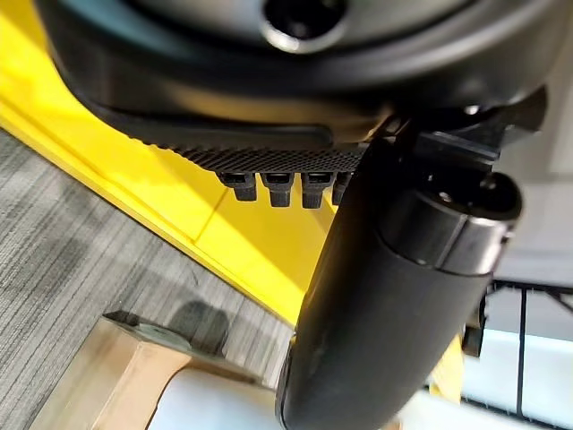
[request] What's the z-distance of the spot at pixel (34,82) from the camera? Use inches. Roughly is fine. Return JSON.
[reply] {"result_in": 13}
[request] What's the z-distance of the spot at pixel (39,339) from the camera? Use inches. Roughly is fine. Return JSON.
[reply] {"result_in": 19}
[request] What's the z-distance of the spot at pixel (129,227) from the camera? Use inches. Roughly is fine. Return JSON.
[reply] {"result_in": 23}
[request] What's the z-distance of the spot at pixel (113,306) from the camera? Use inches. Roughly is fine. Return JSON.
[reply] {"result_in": 23}
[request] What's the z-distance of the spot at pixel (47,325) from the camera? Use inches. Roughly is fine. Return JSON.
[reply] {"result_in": 19}
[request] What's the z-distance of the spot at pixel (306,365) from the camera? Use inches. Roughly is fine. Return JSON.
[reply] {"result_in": 3}
